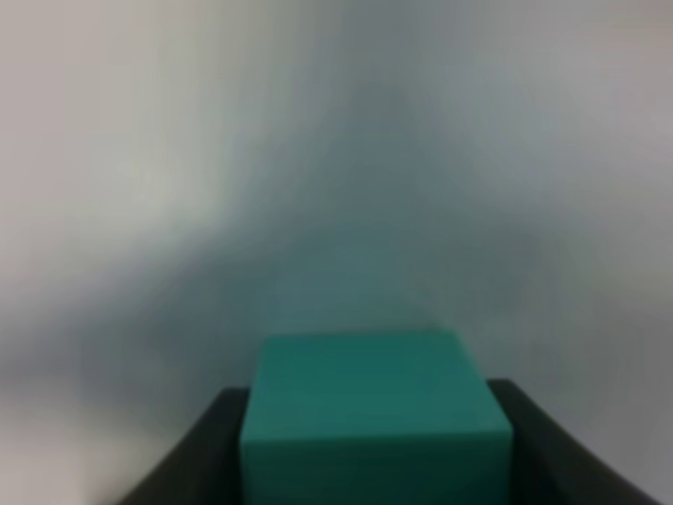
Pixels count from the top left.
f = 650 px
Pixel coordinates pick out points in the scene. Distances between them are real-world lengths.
**Calculate the distance from the spot at (442, 170) to the spot at (50, 420). Tell me briefly.**
roughly 9.0 centimeters

**What's the depth of the spot at (12, 147) in this frame? Tell me briefly.**
Somewhere near 11.6 centimeters.

**Which one is less deep in the scene, the spot at (541, 327) or the spot at (359, 485)? Tell me briefly.**
The spot at (359, 485), by the look of it.

**Tell me how far into the scene the spot at (651, 332) sits, measured from the camera. Tell me briefly.**
Estimated at 12.9 centimeters.

**What's the range from the camera to the spot at (442, 170)? Answer in a sentence.**
Its depth is about 12.0 centimeters.

**I want to know how far the spot at (50, 420) is from the camera. Answer in a sentence.**
Its depth is about 12.9 centimeters.

**what's the real distance the spot at (54, 290) to the spot at (359, 485)
Tell me briefly.**
Looks like 6.6 centimeters.

**how far away is the spot at (54, 290) from the camera in this shot
Answer in a sentence.**
It's about 12.2 centimeters away.

